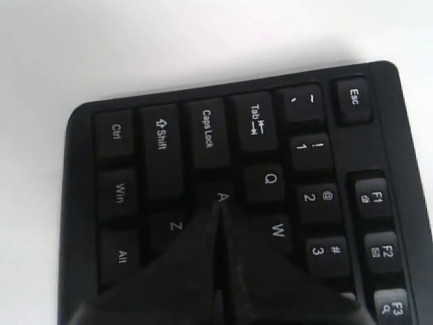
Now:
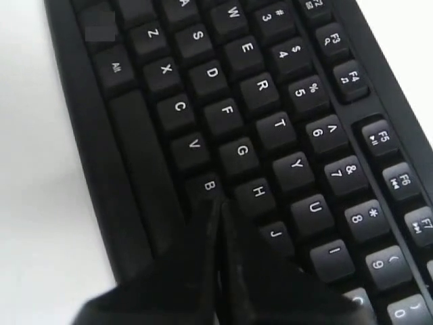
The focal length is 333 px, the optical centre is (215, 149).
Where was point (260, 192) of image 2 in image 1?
out of view
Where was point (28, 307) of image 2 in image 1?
out of view
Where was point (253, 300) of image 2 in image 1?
on the gripper
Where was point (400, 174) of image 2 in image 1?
out of view
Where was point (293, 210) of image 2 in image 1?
out of view
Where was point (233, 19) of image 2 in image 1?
[277, 240]
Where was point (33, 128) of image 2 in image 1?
[17, 284]
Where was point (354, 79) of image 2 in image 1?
out of view
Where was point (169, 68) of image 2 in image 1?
hidden
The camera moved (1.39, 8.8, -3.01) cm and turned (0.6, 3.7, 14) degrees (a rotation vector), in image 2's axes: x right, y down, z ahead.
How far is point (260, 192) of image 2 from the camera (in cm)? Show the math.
Same point in image 1: out of view, so can't triangulate
Depth by eye ≈ 13.8 cm
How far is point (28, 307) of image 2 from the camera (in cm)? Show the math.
Same point in image 1: out of view, so can't triangulate
Depth by eye ≈ 15.2 cm
